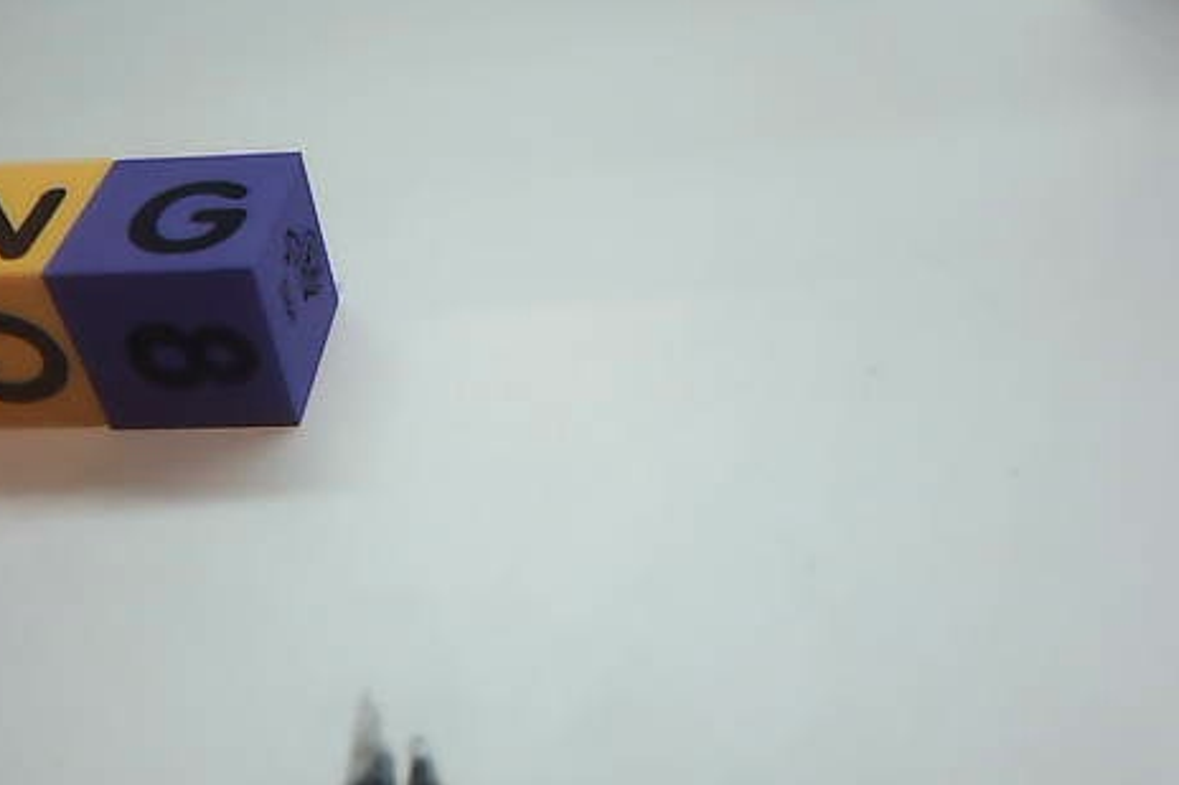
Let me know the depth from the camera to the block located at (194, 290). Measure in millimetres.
It's roughly 271 mm from the lens.
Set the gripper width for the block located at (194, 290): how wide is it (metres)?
It measures about 0.075 m.
